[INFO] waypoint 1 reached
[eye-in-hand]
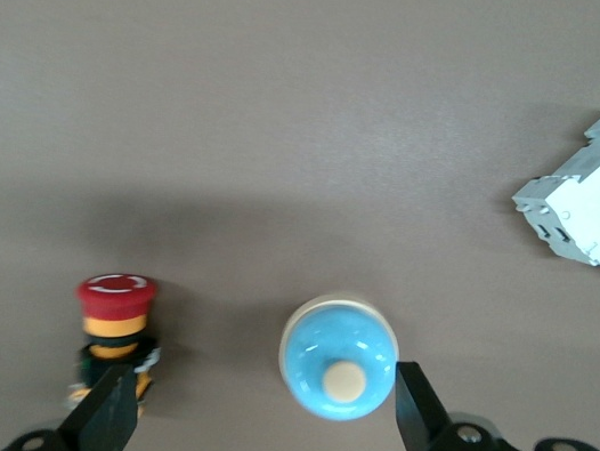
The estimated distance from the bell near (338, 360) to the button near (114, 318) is 113 mm.
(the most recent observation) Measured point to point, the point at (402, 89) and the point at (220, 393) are 197 mm apart.
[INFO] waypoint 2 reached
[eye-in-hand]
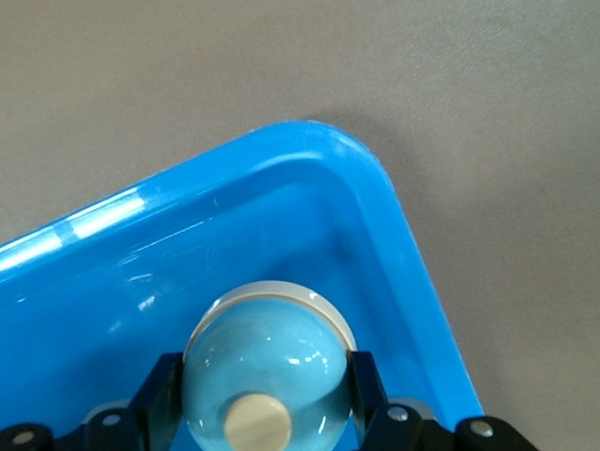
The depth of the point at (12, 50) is 187 mm.
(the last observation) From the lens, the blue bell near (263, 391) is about 129 mm away.
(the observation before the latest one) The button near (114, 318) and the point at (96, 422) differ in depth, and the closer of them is the point at (96, 422).
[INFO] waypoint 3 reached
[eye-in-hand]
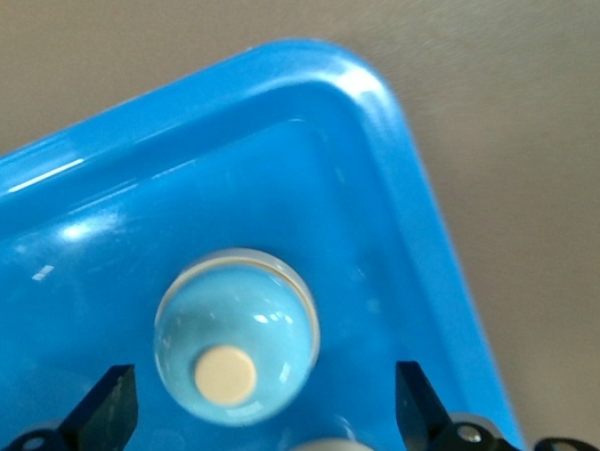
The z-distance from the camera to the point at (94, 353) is 185 mm.
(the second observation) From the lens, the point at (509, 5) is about 175 mm away.
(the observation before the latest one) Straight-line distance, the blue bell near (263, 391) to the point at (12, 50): 180 mm.
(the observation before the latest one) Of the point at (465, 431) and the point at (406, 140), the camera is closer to the point at (465, 431).
